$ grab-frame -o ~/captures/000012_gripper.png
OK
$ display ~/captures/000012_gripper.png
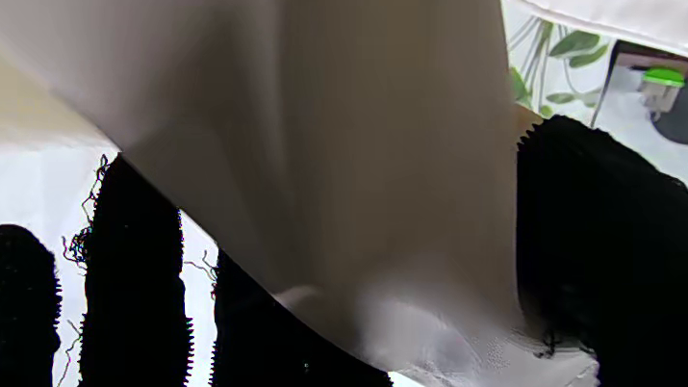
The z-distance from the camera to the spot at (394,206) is 8.2cm.
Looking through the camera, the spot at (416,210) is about 8.2cm away.
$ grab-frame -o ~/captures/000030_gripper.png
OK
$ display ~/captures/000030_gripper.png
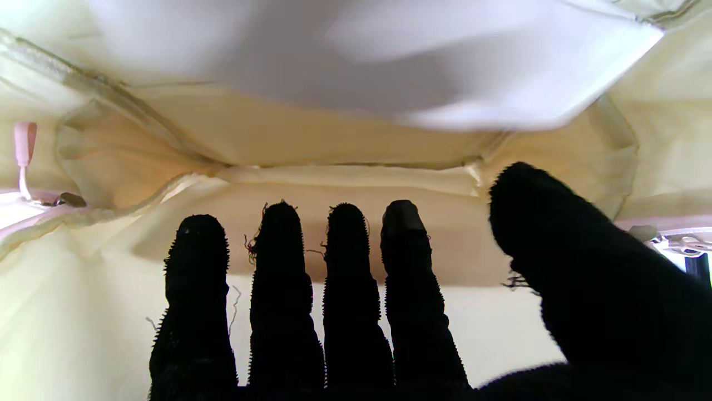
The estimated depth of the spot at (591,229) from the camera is 6.0cm.
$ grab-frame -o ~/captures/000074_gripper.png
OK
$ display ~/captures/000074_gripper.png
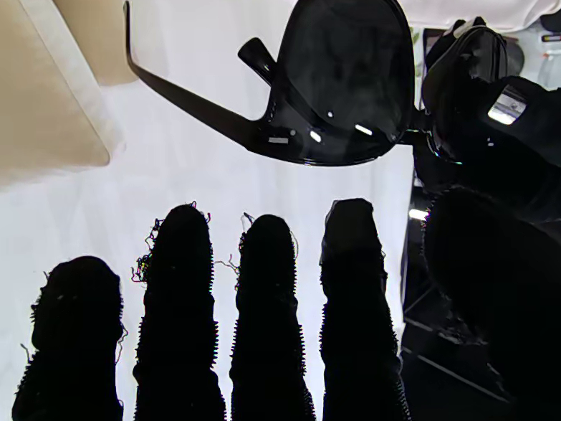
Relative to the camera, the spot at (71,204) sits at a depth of 46.2cm.
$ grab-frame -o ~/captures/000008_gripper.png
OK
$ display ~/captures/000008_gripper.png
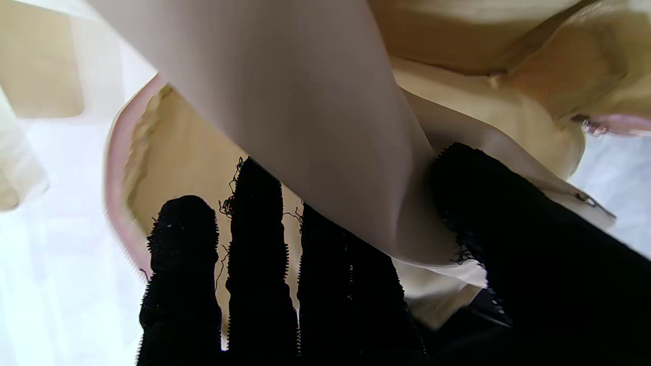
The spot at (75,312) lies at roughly 35.5cm from the camera.
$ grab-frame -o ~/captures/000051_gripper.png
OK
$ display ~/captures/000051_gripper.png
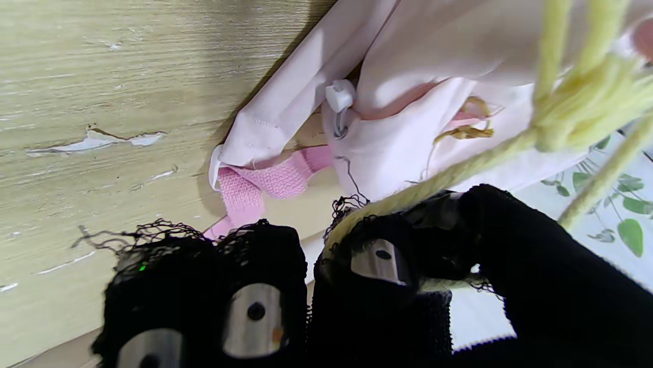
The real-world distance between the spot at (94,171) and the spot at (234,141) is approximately 7.4cm.
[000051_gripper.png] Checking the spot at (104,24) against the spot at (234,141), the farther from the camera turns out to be the spot at (234,141).
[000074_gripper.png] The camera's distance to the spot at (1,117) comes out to 39.0cm.
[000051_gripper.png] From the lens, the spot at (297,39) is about 13.8cm away.
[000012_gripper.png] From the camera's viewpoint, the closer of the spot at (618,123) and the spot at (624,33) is the spot at (624,33).
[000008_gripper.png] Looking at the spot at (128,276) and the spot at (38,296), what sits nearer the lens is the spot at (38,296).
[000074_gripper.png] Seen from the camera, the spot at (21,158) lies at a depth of 40.6cm.
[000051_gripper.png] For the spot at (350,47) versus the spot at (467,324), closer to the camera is the spot at (350,47).
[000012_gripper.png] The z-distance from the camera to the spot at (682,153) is 287.3cm.
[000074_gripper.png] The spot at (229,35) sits 62.3cm from the camera.
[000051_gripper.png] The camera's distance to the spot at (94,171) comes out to 14.6cm.
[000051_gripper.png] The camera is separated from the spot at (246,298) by 6.1cm.
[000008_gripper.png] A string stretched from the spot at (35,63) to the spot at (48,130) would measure 7.2cm.
